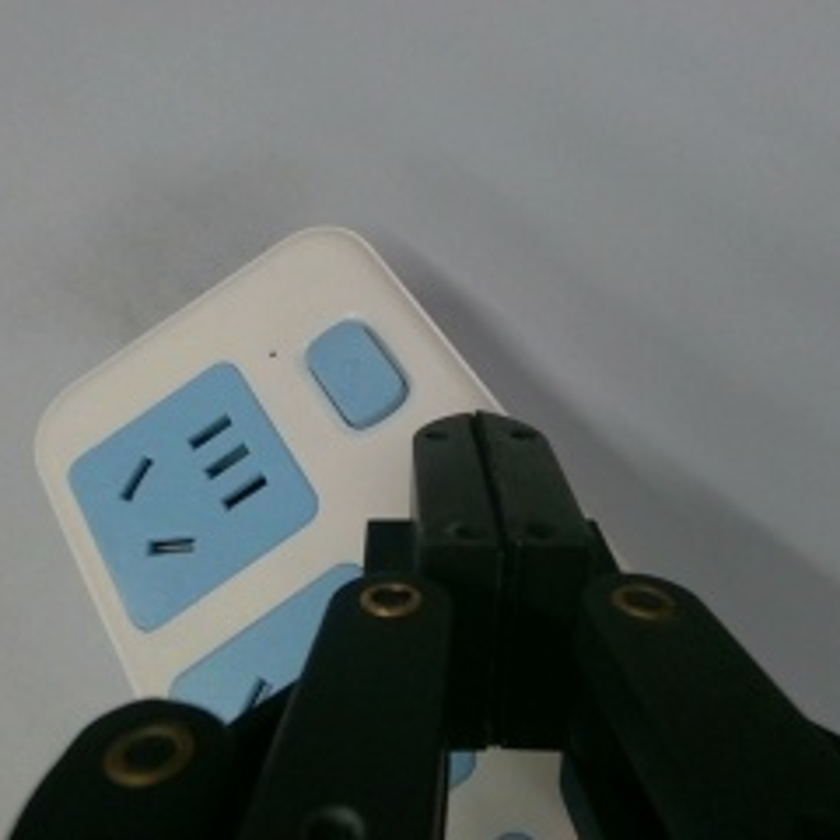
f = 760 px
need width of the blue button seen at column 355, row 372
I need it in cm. I'd put it at 1.2 cm.
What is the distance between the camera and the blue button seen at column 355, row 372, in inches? Its depth is about 4.8 in.
